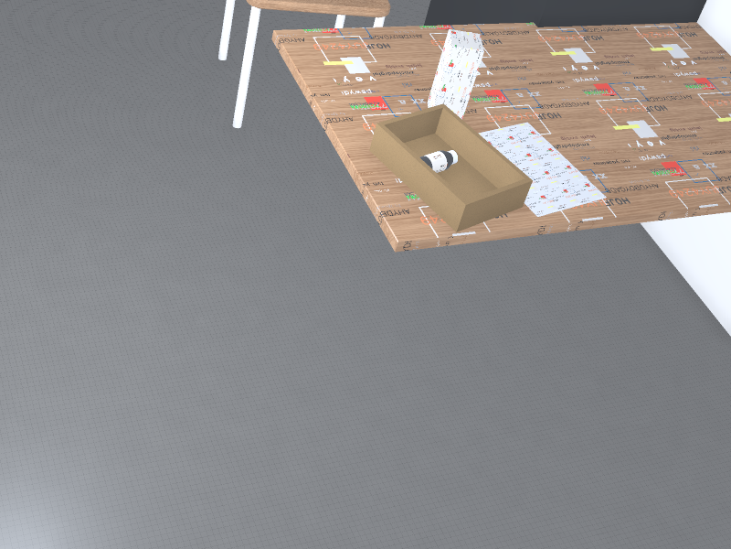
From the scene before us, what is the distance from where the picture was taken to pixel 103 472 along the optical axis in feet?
8.462

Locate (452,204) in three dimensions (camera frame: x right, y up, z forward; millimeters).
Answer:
(181, 145, 2391)

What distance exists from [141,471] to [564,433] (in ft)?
3.543

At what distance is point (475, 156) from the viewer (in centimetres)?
257.3

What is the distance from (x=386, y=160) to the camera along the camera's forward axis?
2.521 meters

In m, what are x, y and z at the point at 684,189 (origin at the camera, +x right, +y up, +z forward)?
(0.750, 0.199, 2.706)

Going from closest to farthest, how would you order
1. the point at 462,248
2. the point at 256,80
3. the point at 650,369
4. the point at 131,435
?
the point at 131,435
the point at 650,369
the point at 462,248
the point at 256,80

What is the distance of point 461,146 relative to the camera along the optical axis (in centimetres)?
259.9

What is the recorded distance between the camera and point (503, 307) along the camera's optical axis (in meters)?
3.268

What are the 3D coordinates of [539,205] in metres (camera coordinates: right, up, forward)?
(0.384, 0.152, 2.540)

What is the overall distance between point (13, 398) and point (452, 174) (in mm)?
1140

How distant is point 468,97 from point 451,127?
0.099 metres

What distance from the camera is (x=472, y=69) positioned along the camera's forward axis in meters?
2.605

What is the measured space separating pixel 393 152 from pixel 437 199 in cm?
15.6

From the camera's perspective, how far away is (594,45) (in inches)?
123.30

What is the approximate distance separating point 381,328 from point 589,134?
76.3 centimetres

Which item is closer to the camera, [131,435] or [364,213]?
[131,435]

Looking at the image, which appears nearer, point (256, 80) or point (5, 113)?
point (5, 113)

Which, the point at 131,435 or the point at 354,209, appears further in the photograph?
the point at 354,209

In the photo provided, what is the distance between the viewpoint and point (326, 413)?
284.4 centimetres

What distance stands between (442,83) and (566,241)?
1084 millimetres

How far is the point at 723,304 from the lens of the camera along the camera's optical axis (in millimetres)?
3400

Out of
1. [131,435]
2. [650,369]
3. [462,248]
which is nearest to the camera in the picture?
[131,435]
